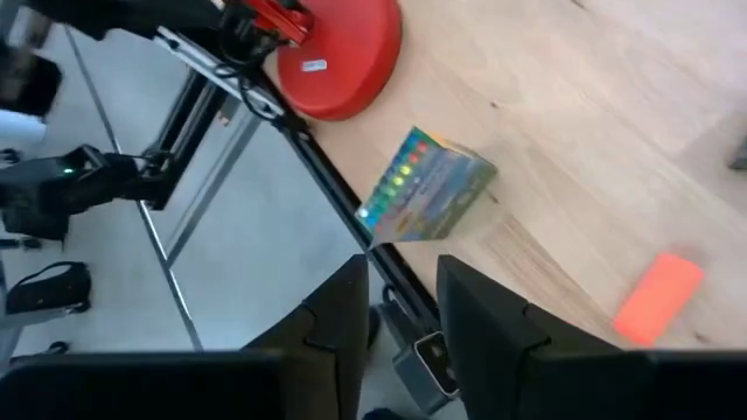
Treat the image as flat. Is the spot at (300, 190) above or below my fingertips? above
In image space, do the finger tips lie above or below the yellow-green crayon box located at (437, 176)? below
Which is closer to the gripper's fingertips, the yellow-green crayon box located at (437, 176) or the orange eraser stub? yellow-green crayon box
